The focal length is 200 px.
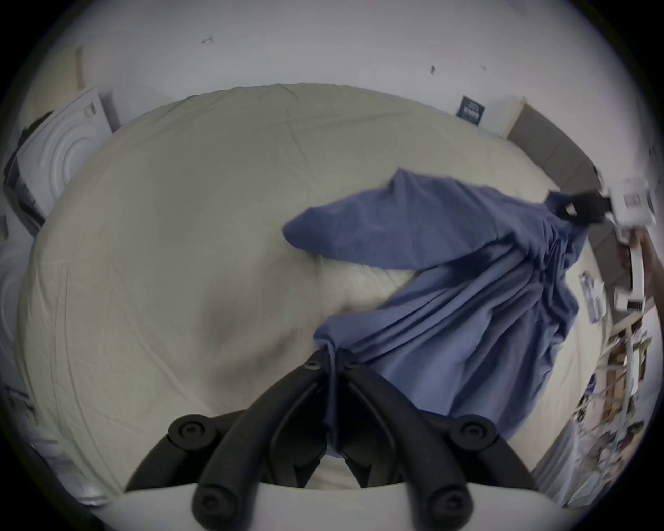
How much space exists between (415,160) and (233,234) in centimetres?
29.5

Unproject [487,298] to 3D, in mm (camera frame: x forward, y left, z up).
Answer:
(138, -139, -29)

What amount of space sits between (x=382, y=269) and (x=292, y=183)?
0.132m

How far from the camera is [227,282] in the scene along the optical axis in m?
0.140

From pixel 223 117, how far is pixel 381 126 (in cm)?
31.9

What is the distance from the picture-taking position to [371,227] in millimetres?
155

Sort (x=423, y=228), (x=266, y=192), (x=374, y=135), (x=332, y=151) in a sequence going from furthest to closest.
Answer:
(x=374, y=135) > (x=332, y=151) > (x=266, y=192) > (x=423, y=228)

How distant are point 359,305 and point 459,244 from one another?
10.7cm

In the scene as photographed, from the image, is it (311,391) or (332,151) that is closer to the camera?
(311,391)

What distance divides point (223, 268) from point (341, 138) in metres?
0.257

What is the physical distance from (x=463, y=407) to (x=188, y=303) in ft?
0.736

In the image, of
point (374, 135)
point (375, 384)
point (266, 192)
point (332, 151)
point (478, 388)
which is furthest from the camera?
point (374, 135)

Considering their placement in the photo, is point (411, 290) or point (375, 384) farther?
point (411, 290)

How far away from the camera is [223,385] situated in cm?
10.7

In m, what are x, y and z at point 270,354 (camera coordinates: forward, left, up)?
(0.124, 0.043, -0.061)

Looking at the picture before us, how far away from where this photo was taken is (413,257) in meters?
0.158

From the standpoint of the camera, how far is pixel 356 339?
0.121 m

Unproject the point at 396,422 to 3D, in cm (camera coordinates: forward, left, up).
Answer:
(4.7, -2.0, -5.0)

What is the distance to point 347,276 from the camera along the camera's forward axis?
0.525 feet

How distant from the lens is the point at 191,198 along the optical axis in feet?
0.556

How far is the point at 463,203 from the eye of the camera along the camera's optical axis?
0.147 metres

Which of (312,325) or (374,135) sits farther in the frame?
(374,135)

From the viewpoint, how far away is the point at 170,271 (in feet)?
0.435
